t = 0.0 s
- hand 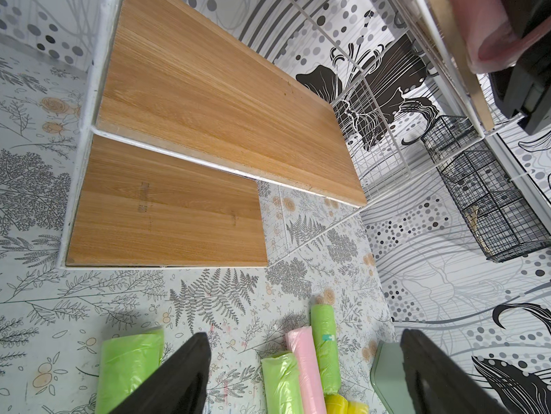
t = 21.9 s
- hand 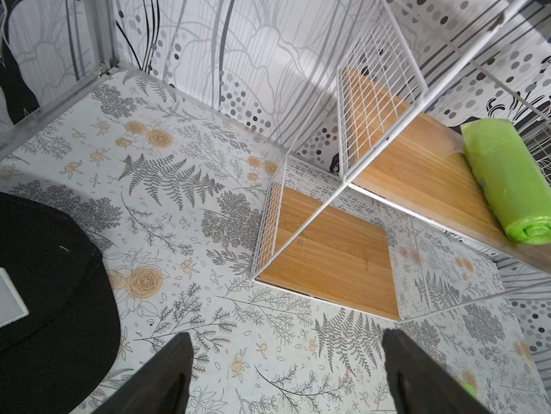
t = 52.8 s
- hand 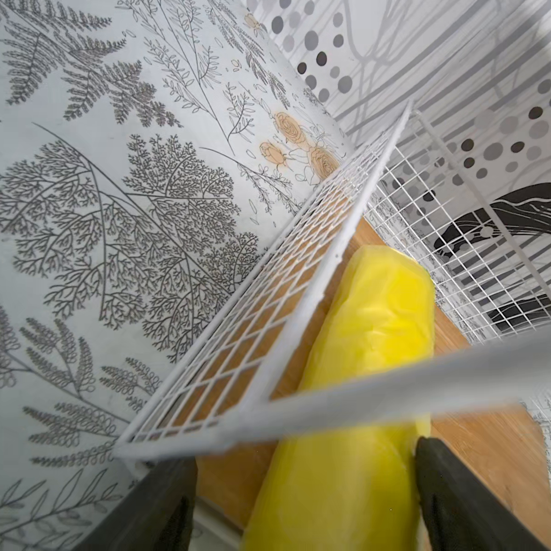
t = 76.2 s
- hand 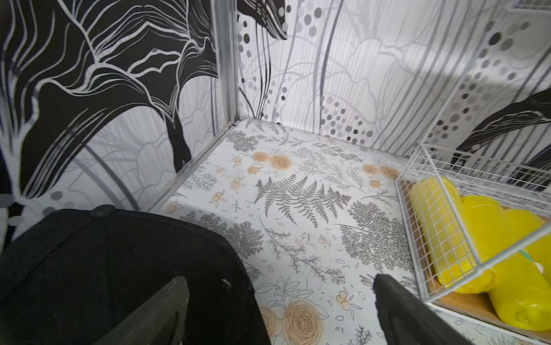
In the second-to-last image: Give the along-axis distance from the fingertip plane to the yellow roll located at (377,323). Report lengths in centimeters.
3.6
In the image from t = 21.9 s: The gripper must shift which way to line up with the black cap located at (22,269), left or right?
left
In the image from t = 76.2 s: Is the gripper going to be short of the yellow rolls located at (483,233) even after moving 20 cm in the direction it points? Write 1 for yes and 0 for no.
0
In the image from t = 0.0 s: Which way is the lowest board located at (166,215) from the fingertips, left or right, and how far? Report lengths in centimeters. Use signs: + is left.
+22.1
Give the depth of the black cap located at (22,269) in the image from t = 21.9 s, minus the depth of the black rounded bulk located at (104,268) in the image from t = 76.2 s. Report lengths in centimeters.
8.7
